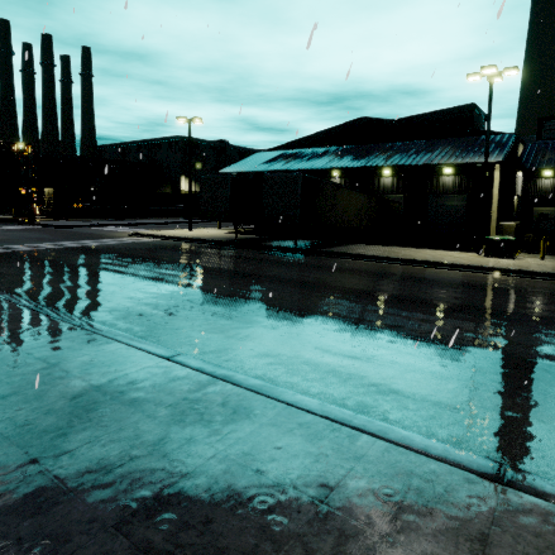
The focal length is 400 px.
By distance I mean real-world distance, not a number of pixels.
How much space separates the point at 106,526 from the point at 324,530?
177cm

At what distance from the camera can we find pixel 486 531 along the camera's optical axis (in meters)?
3.47

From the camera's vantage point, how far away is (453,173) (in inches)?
1214

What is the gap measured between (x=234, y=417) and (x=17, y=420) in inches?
102

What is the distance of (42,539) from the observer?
3391mm

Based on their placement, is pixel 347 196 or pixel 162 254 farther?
pixel 347 196

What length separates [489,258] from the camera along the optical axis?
20.8 meters

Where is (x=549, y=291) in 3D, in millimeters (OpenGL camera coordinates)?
(9645, -450, -14185)

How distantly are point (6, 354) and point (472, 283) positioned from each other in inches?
576

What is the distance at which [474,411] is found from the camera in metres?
5.91

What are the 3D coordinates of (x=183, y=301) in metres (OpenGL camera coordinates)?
(-2.72, -0.66, -12.02)

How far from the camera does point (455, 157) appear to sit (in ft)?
85.4

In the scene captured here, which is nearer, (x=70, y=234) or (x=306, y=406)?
(x=306, y=406)

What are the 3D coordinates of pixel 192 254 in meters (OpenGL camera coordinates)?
(-4.65, 1.34, -22.47)

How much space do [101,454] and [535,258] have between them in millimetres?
23013

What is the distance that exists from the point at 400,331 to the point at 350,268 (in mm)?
9222

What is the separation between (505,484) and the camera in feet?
13.1

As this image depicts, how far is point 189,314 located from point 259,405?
18.5 feet

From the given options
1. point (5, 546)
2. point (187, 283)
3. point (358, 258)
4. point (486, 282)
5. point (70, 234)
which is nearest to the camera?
point (5, 546)

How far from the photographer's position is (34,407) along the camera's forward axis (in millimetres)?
5378

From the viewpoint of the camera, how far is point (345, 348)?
8362 mm

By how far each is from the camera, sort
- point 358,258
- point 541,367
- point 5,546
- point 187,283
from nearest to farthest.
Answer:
point 5,546
point 541,367
point 187,283
point 358,258

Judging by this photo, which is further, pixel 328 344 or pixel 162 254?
pixel 162 254
